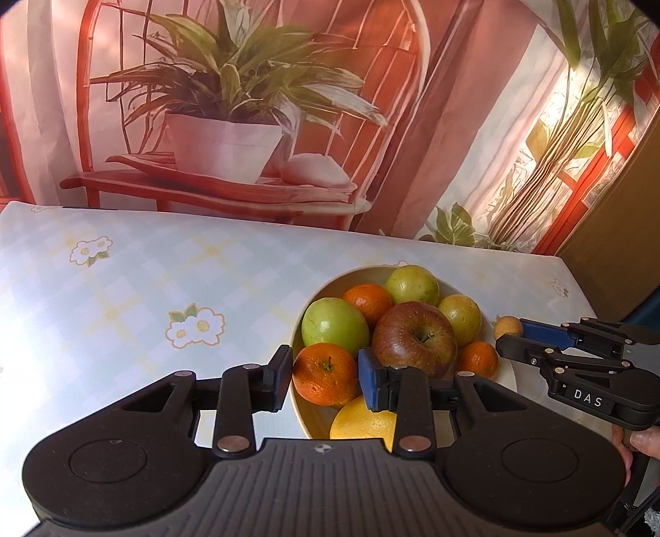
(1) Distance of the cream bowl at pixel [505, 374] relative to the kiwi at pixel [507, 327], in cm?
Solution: Roughly 4.7 centimetres
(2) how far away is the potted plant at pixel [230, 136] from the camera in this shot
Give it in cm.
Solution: Roughly 31.8 centimetres
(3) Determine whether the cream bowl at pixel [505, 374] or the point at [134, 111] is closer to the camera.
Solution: The cream bowl at pixel [505, 374]
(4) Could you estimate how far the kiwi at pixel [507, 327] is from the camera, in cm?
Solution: Roughly 21.7 centimetres
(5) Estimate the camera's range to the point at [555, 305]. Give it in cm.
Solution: Roughly 34.9 centimetres
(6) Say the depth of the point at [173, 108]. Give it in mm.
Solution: Roughly 279 millimetres
